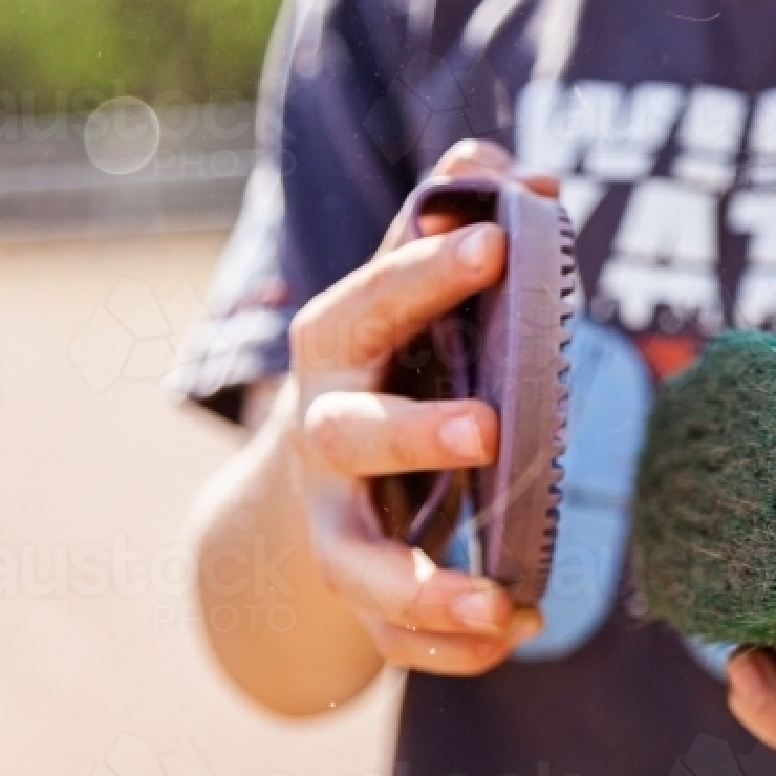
Report the depth value at the rubber curry comb. Tell me briefly.
Close to 75.2cm.
